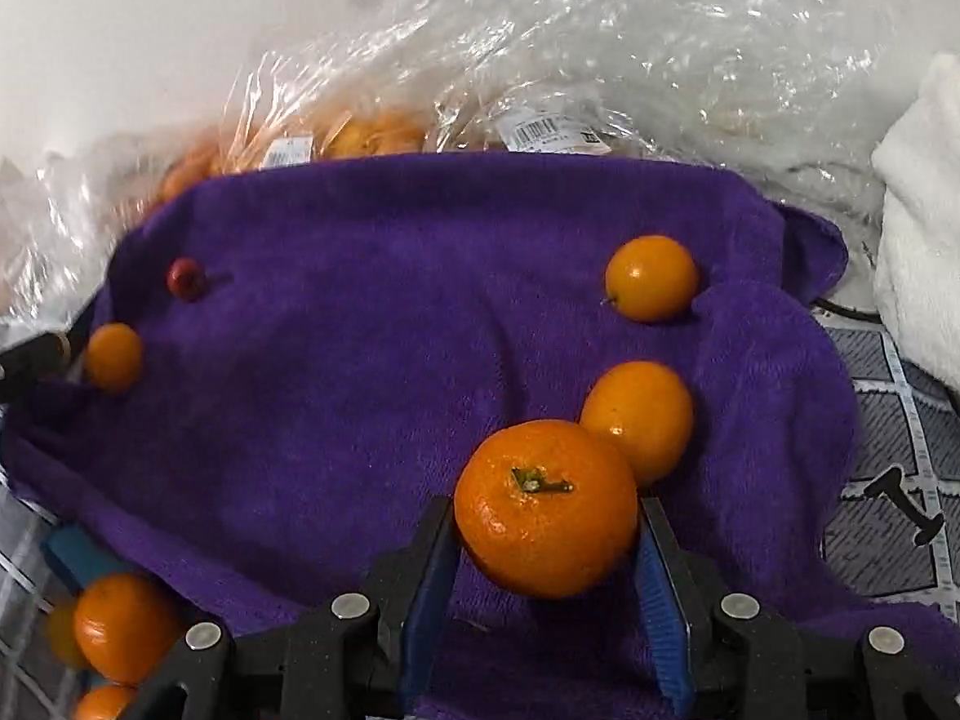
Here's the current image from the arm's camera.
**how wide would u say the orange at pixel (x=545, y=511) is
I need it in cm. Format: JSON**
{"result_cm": 3.9}

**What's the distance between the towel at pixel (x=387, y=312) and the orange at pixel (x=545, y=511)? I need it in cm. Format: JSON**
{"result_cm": 13.3}

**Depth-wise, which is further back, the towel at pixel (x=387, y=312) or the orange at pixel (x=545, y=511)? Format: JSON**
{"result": "towel"}

